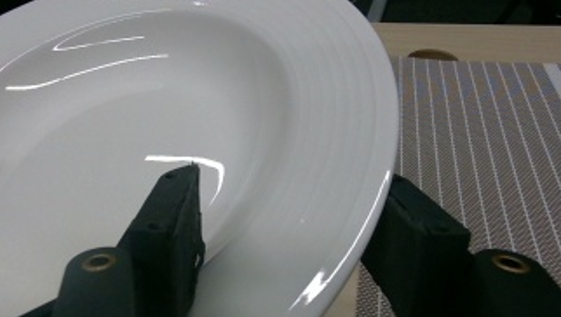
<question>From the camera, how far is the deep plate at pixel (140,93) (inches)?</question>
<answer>The deep plate at pixel (140,93) sits about 6.6 in away.</answer>
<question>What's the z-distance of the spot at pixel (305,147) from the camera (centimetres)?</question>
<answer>I'd estimate 9.5 cm.</answer>
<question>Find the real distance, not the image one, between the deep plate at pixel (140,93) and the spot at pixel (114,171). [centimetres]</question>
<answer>It's about 4.2 cm.</answer>
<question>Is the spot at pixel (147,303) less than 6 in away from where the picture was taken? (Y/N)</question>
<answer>Y</answer>
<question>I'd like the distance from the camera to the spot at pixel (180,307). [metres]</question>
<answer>The camera is 0.069 m from the spot at pixel (180,307).</answer>
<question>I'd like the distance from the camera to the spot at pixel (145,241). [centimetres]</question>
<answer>Close to 6.7 cm.</answer>
